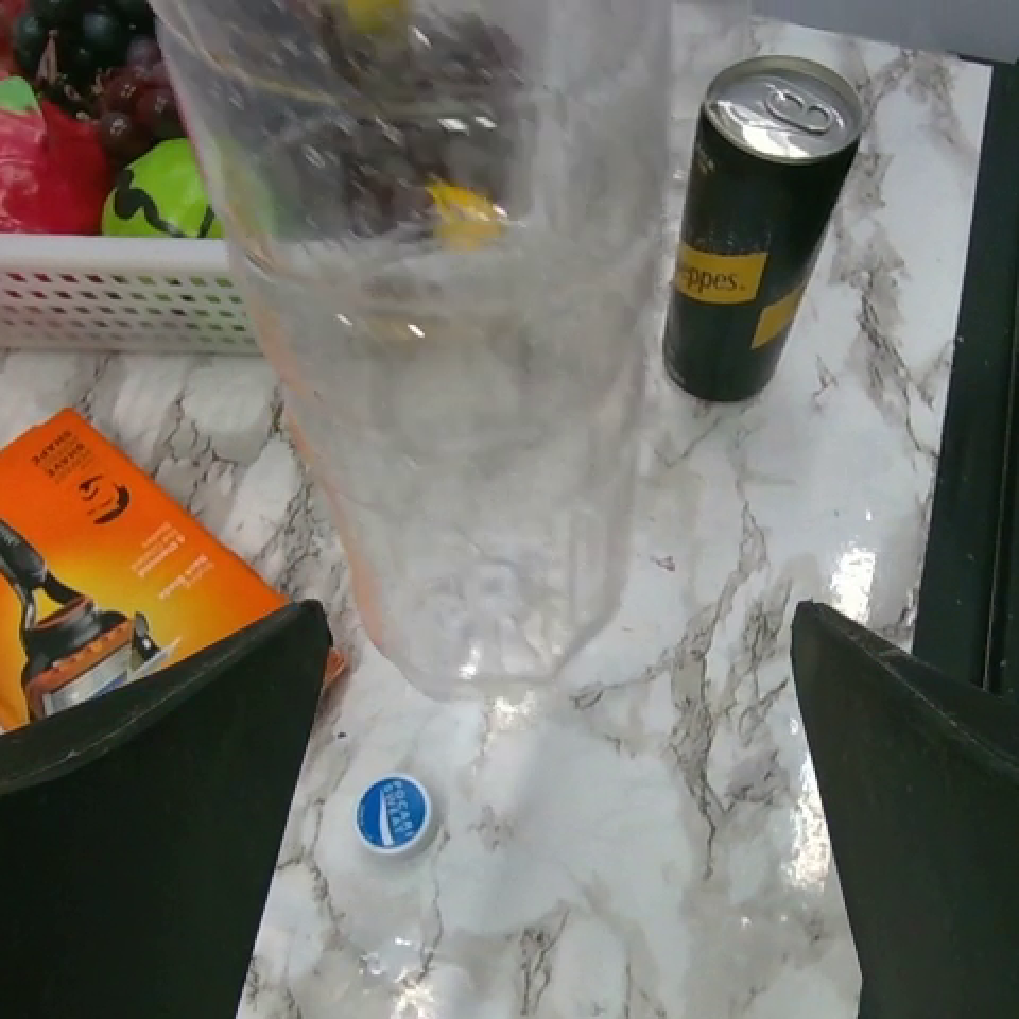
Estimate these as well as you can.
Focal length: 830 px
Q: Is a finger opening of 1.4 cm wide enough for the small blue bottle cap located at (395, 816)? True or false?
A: False.
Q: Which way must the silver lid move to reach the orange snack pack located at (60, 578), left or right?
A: Left.
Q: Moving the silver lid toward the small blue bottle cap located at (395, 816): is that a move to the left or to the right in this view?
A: Left.
